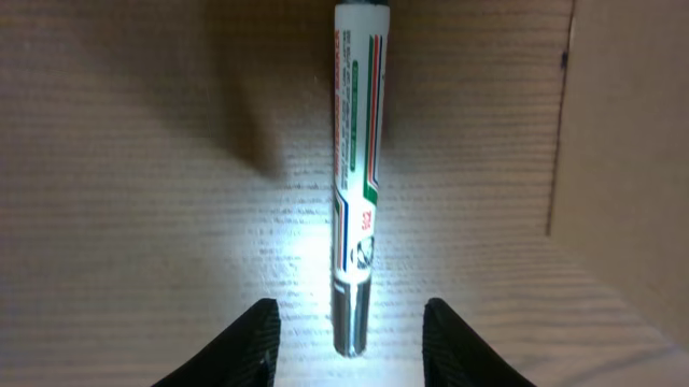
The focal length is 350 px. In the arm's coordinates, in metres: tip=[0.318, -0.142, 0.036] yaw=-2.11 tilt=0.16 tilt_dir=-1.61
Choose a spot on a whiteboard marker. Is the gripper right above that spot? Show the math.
Whiteboard marker: pixel (362, 16)
Going straight down, the gripper lands at: (332, 256)
Gap right in the picture ≈ 0.008 m
Gap up in the picture ≈ 0.076 m
Picture right, in the arm's axes = (cos(yaw), sin(yaw)) = (cos(-2.11), sin(-2.11)) = (-0.513, -0.858)
Picture up, in the arm's axes = (-sin(yaw), cos(yaw)) = (0.858, -0.513)
Move = gap right × picture right + gap up × picture up = 0.008 × (-0.513, -0.858) + 0.076 × (0.858, -0.513) = (0.061, -0.046) m
Target = tip + move = (0.318, -0.142) + (0.061, -0.046) = (0.379, -0.188) m
Length of the move = √(0.061² + (-0.046)²) = 0.076 m
Lined up (within 0.02 m)? 0.076 ≥ 0.02, so no
